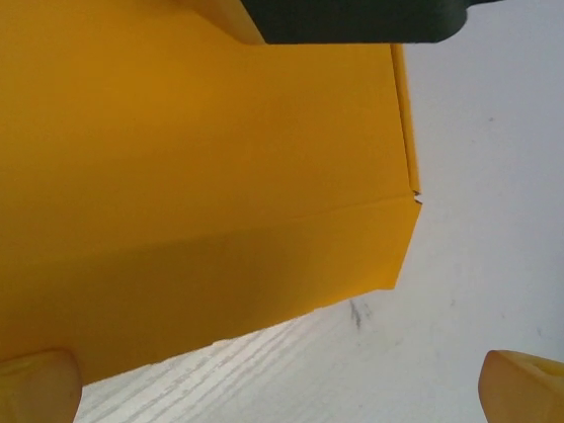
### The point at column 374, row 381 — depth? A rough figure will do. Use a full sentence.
Seen from the camera, the point at column 374, row 381 lies at a depth of 18 cm.

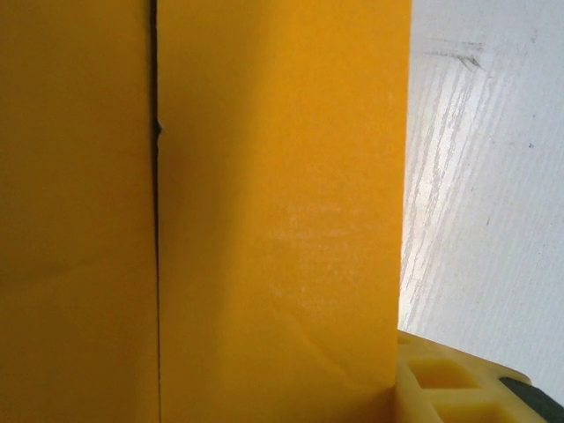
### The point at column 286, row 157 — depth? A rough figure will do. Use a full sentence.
Seen from the camera, the point at column 286, row 157 lies at a depth of 6 cm.

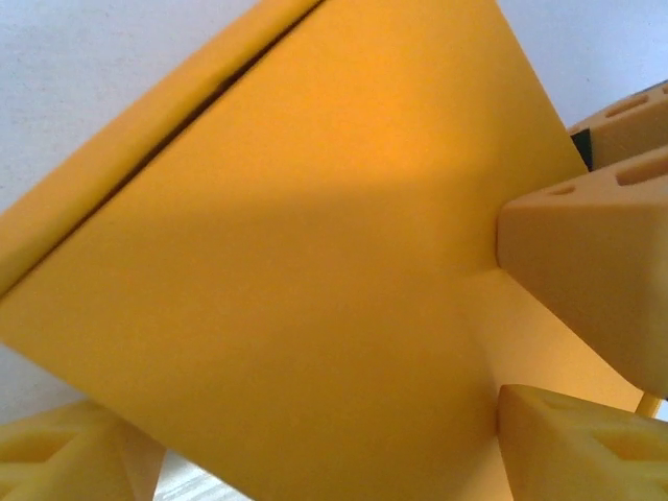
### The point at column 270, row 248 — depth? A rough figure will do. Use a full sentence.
Seen from the camera, the point at column 270, row 248 lies at a depth of 7 cm.

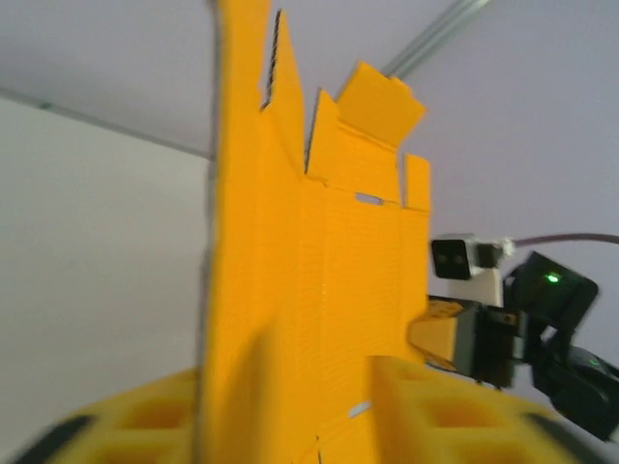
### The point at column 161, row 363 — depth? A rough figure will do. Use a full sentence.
Seen from the camera, the point at column 161, row 363 lies at a depth of 39 cm.

